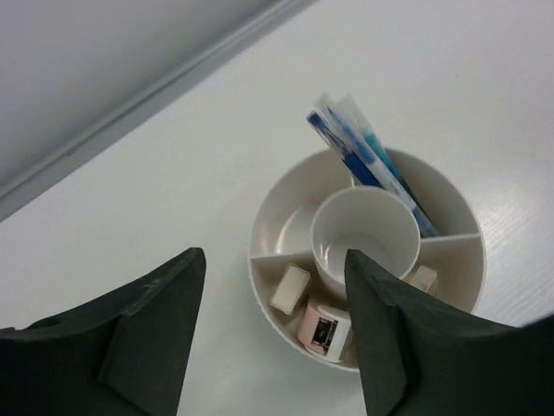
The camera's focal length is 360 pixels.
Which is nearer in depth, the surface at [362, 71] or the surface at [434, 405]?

surface at [434, 405]

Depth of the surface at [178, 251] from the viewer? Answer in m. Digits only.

0.347

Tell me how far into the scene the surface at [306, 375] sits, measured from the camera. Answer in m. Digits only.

0.290

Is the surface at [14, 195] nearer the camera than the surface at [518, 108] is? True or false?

False

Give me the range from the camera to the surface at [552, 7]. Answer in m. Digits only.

0.378

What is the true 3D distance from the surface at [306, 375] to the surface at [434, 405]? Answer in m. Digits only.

0.248

